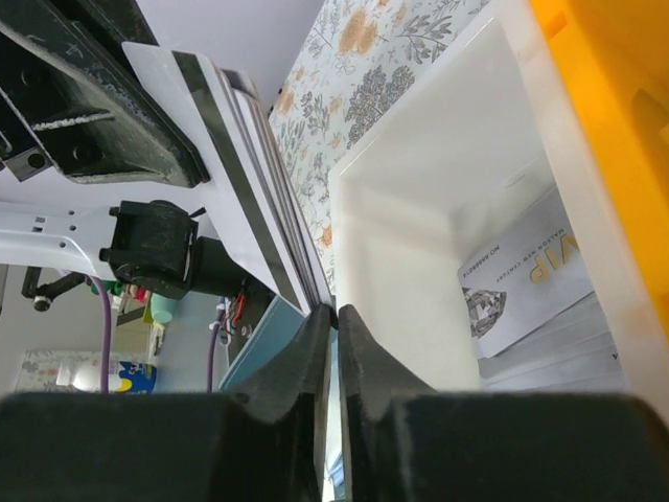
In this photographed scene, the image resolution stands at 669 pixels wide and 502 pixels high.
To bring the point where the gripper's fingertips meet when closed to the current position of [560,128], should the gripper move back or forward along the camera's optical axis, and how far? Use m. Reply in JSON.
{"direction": "back", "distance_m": 0.025}

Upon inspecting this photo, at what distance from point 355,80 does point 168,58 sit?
1.045 ft

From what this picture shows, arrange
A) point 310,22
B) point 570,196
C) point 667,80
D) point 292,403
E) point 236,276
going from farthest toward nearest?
point 310,22 → point 236,276 → point 667,80 → point 570,196 → point 292,403

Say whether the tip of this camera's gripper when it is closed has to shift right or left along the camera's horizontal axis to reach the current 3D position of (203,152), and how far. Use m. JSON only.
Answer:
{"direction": "left", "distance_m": 0.039}

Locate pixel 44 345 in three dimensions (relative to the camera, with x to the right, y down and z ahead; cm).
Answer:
(-138.7, 45.3, 214.4)

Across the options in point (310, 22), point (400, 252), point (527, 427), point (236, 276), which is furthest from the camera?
point (310, 22)

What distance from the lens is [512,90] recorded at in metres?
0.180

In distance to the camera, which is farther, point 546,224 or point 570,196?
point 546,224

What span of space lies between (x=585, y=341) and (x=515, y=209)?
3.03 inches

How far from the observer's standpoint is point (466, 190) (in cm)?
24.1

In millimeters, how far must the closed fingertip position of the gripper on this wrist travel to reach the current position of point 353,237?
70

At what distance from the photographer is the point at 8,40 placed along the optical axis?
15.3 cm

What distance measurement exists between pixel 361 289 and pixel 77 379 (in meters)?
0.765

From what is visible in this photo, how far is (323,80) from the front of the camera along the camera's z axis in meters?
0.484

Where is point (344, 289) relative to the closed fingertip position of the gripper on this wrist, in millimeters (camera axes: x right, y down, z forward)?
(4, -3, 51)

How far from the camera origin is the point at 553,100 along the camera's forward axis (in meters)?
0.128

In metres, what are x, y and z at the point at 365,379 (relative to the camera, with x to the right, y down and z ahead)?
(0.006, 0.023, 0.082)

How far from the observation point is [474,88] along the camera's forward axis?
0.586 feet

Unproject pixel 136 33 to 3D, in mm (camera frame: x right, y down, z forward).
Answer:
(-63, -69, 144)

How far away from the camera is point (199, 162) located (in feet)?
0.455

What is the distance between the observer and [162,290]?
46.6 centimetres

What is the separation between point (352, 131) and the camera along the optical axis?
0.399 m

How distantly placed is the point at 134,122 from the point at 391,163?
119 mm

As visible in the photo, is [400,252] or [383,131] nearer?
[383,131]

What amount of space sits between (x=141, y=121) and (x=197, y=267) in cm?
35.7

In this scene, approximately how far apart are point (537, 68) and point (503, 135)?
69 mm
